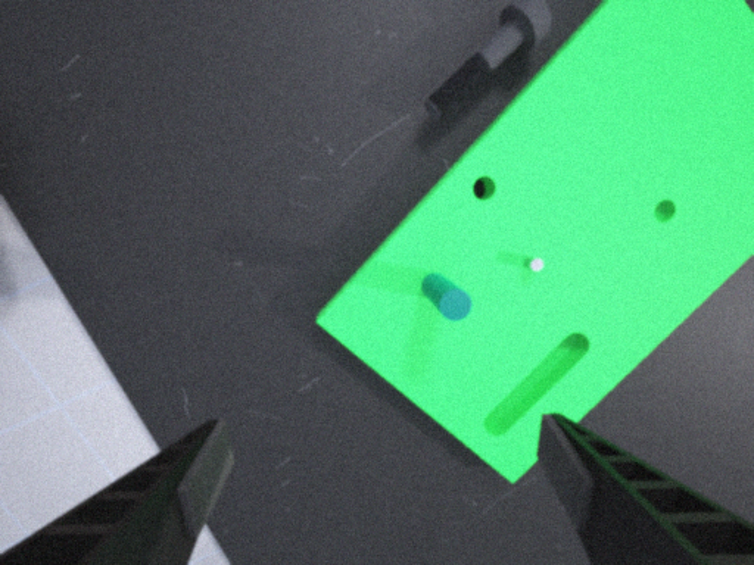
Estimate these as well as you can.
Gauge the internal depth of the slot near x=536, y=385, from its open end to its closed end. 0.009 m
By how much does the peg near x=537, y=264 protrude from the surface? 0.007 m
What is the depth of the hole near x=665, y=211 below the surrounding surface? 0.005 m
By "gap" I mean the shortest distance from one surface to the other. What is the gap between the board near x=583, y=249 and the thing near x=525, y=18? 0.009 m
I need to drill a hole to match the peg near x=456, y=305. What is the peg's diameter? 0.012 m
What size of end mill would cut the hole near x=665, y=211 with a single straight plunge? 0.010 m
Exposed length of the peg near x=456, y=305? 0.033 m
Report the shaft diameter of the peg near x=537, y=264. 0.005 m
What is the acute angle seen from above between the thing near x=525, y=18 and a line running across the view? 42 degrees
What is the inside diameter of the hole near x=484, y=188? 0.010 m
